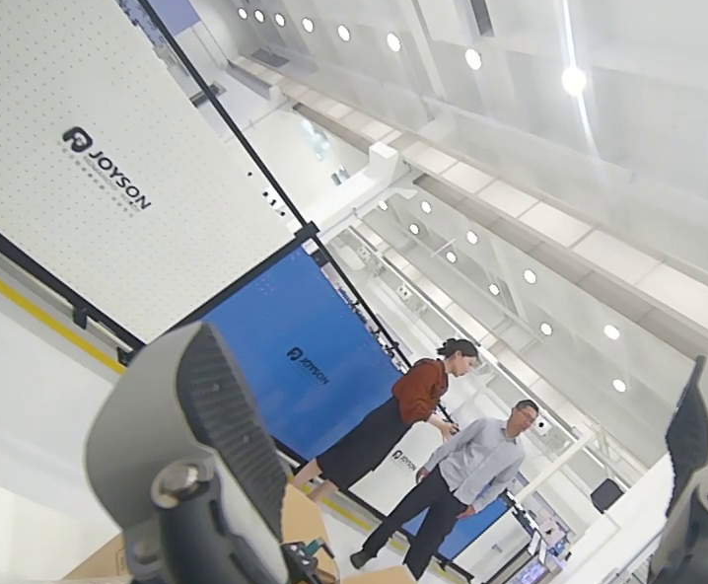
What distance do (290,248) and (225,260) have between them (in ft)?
1.12

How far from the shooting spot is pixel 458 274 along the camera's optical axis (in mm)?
7070

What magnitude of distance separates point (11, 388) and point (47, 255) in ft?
2.37

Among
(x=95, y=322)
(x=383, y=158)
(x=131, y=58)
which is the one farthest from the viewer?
(x=383, y=158)

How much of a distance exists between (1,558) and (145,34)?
2.10m

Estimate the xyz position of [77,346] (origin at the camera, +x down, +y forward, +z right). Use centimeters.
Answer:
(24.9, 234.2, -121.6)

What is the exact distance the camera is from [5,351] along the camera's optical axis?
1.92 meters

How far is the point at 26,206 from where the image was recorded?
86.64 inches

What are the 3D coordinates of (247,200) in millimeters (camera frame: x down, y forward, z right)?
(-450, 2549, -520)

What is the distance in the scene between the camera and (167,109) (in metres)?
2.24

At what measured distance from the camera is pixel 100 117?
216.2cm

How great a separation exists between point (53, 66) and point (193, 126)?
51.3 cm

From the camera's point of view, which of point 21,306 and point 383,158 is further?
point 383,158

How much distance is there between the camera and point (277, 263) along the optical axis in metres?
2.75

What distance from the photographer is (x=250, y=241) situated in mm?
2646

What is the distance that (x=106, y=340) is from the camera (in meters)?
2.59

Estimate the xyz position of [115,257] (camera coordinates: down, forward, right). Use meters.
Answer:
(-0.149, 2.422, -1.074)

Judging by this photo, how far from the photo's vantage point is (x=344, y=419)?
3.48 meters

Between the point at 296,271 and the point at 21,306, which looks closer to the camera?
the point at 21,306

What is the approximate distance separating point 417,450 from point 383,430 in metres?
0.98

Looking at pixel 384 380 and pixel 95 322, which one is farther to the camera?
pixel 384 380

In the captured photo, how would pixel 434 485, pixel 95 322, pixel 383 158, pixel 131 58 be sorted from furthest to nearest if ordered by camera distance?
pixel 383 158 → pixel 434 485 → pixel 95 322 → pixel 131 58

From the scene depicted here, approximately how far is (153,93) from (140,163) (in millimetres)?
294
